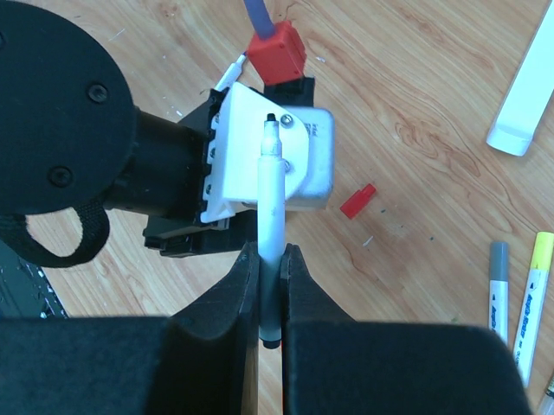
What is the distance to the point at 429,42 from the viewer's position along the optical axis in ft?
1.098

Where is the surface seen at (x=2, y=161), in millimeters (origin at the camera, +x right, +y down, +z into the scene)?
(-73, -12, 101)

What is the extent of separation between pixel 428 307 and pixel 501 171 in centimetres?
12.8

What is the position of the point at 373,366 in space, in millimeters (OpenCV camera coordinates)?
(8, 13, 31)

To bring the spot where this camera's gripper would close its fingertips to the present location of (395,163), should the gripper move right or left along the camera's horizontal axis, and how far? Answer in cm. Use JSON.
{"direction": "right", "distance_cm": 10.5}

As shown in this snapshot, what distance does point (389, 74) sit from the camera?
13.33 inches

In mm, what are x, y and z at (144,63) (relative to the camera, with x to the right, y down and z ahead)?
(-142, -156, 404)

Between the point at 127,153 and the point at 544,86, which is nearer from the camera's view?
the point at 127,153

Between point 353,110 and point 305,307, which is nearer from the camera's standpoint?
point 305,307

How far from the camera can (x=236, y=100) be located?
154 mm

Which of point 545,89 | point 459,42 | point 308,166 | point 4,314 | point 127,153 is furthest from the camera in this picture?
point 4,314

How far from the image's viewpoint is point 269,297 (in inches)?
3.99

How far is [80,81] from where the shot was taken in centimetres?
10.9

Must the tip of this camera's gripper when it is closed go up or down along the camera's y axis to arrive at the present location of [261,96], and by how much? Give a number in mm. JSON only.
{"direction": "up", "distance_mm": 64}

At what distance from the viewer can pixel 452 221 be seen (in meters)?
0.303

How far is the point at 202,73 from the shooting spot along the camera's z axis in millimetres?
385

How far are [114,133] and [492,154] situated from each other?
11.80 inches

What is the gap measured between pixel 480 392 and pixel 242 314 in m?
0.055

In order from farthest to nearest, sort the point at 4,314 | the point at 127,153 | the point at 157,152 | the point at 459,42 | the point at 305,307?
the point at 4,314, the point at 459,42, the point at 157,152, the point at 127,153, the point at 305,307

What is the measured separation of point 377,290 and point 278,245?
210mm

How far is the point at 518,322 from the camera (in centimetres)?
27.6

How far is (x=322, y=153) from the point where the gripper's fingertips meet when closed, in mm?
45

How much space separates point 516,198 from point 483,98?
9.1 centimetres

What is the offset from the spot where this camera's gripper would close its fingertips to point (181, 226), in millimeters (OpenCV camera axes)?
(-51, -8, 53)

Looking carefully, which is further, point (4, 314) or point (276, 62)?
point (4, 314)

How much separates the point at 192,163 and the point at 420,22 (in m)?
0.275

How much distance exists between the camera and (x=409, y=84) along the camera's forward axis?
0.333 metres
